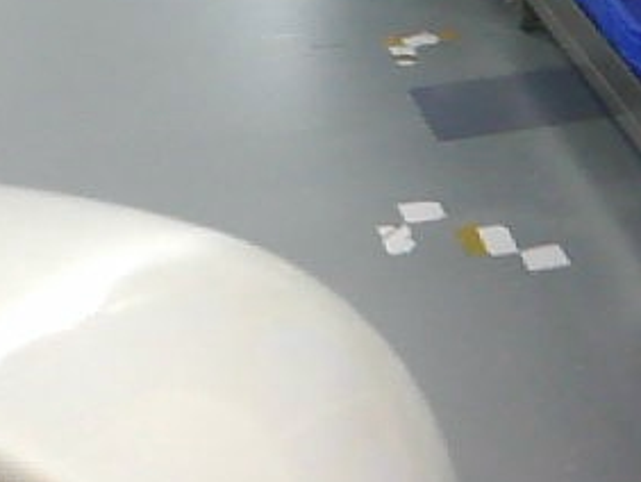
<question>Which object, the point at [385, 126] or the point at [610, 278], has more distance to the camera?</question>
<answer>The point at [385, 126], it's more distant.</answer>
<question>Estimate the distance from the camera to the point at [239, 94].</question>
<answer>Roughly 1.99 m.</answer>
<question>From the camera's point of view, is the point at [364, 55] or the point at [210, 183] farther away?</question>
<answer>It would be the point at [364, 55].</answer>
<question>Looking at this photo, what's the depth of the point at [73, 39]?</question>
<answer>The camera is 2.15 m from the point at [73, 39].</answer>
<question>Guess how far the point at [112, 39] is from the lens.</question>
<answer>Roughly 2.15 m.</answer>
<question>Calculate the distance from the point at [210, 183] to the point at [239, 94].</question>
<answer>I'd say 0.26 m.</answer>
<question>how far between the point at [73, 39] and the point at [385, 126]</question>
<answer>About 0.64 m apart.</answer>
